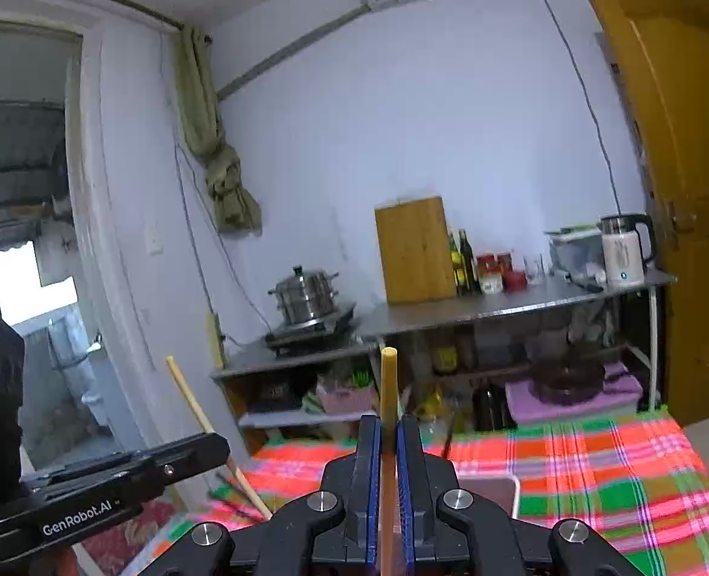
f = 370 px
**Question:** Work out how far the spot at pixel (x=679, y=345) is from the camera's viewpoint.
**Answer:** ~102.4 cm

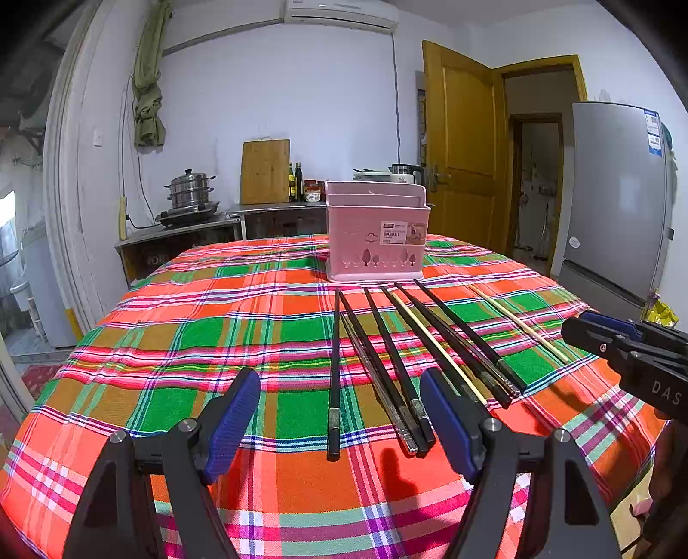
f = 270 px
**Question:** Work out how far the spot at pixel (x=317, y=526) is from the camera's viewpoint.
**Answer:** ~9.6 cm

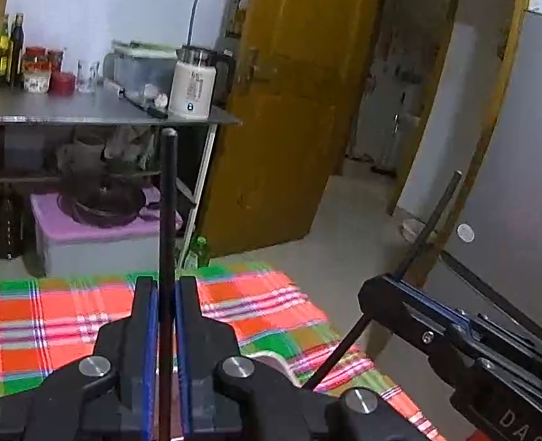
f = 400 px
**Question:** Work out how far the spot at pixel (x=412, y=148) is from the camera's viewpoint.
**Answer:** ~298.6 cm

